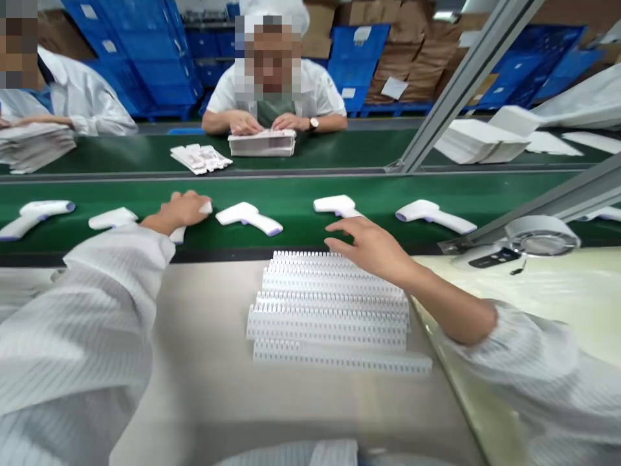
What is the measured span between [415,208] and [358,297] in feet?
0.99

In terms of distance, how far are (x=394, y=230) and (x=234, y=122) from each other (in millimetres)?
610

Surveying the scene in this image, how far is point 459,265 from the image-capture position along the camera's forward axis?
400mm

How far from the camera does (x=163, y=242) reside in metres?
0.26

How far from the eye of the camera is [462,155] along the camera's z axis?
0.66 m

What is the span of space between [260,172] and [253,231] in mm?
286

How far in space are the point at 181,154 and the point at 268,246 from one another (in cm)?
51.7

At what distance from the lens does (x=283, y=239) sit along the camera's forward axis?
0.43 m

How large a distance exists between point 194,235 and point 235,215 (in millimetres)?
115

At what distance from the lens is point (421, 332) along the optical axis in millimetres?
333

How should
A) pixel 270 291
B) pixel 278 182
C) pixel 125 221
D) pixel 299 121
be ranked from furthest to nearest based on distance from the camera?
pixel 299 121
pixel 278 182
pixel 125 221
pixel 270 291

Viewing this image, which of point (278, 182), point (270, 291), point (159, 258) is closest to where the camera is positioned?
point (159, 258)

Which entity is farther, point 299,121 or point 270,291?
point 299,121

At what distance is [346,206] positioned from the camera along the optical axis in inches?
18.80

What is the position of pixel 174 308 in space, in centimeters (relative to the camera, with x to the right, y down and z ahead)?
(-22.0, 16.1, 30.3)

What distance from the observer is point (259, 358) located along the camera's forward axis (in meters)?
0.28

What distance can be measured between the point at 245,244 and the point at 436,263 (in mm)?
371

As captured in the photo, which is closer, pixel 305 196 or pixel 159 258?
pixel 159 258

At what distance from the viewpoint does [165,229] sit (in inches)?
11.94

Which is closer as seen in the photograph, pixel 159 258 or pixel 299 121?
pixel 159 258

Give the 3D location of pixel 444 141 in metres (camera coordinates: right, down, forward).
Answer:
(0.419, -0.385, 0.688)

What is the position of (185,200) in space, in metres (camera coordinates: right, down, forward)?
(-0.256, -0.087, 0.381)

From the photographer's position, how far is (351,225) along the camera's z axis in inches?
11.92
